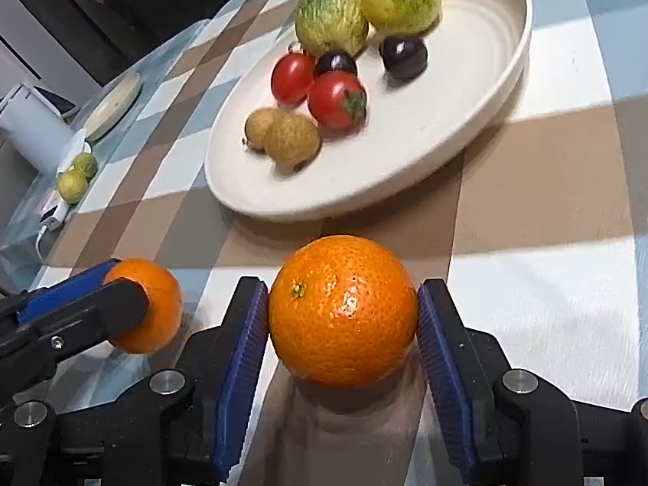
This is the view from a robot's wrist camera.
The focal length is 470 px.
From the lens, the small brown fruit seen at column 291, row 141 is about 240 millimetres away.
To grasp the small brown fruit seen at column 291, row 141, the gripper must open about 28 millimetres.
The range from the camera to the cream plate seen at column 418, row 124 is 225 millimetres.
